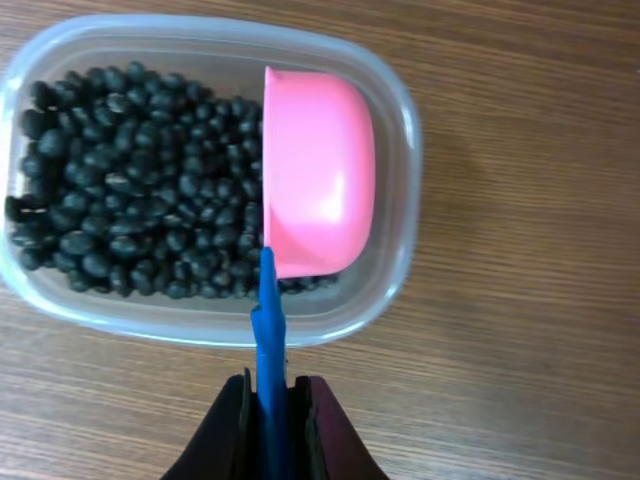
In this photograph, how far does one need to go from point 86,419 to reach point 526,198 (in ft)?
0.880

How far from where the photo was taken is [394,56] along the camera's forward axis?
0.241m

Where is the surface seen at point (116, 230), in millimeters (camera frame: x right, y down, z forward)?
(-79, -4, 160)

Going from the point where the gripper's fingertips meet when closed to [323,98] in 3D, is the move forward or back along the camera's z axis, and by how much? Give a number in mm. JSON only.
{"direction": "forward", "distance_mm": 42}

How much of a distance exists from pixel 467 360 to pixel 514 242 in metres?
0.070

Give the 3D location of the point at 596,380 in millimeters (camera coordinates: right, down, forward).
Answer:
(152, 78, 253)

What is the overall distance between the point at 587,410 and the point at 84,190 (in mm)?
279

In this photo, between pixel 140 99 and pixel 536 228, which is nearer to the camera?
pixel 140 99

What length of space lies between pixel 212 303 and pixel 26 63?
0.384 feet

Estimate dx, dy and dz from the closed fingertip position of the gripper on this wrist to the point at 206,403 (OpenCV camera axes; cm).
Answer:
(-5.2, 5.3, 13.3)

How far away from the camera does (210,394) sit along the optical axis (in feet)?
0.747

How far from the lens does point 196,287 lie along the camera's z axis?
0.179m

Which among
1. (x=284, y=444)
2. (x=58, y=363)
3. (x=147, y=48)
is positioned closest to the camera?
(x=284, y=444)

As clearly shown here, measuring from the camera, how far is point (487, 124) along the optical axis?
0.247m

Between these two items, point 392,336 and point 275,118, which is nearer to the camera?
point 275,118

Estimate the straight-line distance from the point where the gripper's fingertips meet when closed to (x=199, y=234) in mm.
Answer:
97

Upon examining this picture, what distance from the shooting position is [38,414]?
21.7 centimetres

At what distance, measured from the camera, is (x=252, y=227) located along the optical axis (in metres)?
0.182

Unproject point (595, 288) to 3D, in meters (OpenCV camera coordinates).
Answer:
(0.152, 0.027, 0.254)

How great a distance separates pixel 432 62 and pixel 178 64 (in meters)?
0.144

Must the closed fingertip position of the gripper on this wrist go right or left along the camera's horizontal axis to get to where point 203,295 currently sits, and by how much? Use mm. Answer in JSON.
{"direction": "left", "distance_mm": 41}

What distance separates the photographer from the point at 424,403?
0.241 metres

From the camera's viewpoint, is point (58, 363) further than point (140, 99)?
Yes

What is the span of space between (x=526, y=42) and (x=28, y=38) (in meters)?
0.273

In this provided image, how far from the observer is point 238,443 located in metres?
0.065

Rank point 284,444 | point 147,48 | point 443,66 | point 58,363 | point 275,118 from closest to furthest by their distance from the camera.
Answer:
point 284,444
point 275,118
point 147,48
point 58,363
point 443,66

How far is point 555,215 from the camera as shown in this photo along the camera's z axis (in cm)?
25.1
